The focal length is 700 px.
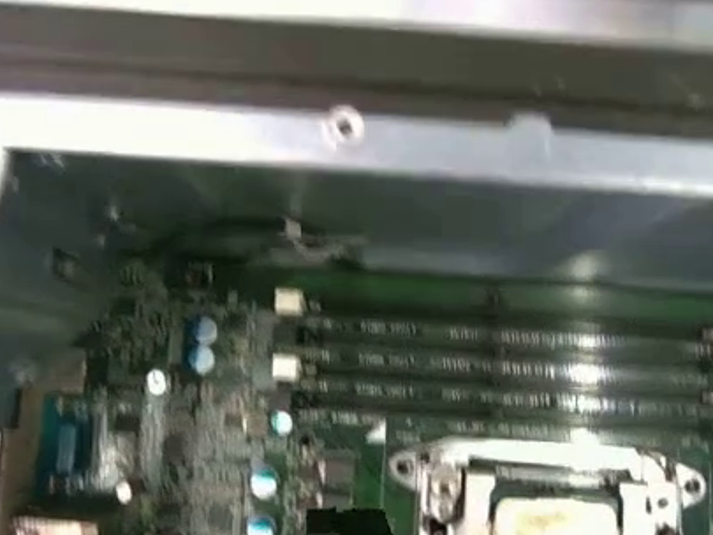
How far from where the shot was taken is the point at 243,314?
0.755ft

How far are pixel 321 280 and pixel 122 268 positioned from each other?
0.219 feet

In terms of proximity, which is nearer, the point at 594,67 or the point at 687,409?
the point at 594,67

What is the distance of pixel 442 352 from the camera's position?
23.3cm

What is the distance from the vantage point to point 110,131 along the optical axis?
85 millimetres

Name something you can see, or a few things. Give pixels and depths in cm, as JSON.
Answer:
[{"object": "cpu cover", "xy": [657, 509], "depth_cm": 22.8}]

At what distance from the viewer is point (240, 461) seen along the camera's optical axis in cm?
22.4

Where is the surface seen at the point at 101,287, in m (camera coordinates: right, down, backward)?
(-0.065, 0.005, -0.174)

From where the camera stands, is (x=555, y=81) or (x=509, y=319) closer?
(x=555, y=81)

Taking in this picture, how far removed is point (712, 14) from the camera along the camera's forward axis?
286mm

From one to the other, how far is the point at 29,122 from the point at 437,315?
0.168m

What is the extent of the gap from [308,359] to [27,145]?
0.148m

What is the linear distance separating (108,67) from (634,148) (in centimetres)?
6.6

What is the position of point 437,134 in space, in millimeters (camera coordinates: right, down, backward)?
(10, -16, -88)

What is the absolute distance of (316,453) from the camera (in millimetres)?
226

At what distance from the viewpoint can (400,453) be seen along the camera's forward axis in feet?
0.748

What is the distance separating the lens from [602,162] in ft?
0.292
